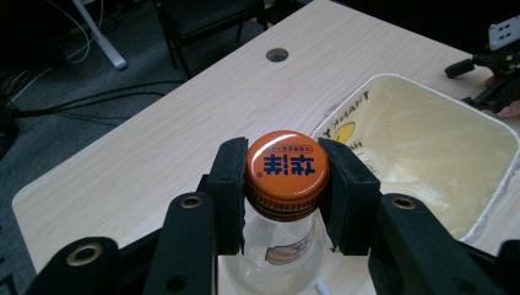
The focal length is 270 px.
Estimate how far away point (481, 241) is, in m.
0.334
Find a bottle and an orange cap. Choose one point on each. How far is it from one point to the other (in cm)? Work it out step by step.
Bottle: pixel (276, 212), depth ≈ 8.6 cm
Orange cap: pixel (287, 161), depth ≈ 9.0 cm
Offset in the image plane ≈ 1.7 cm
Depth offset = 9.0 - 8.6 = 0.4 cm
Total distance = sqrt(offset in the image plane^2 + depth offset^2) = sqrt(1.7^2 + 0.4^2) = 1.7 cm
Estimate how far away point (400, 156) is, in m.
0.380
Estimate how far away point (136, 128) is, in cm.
49.3
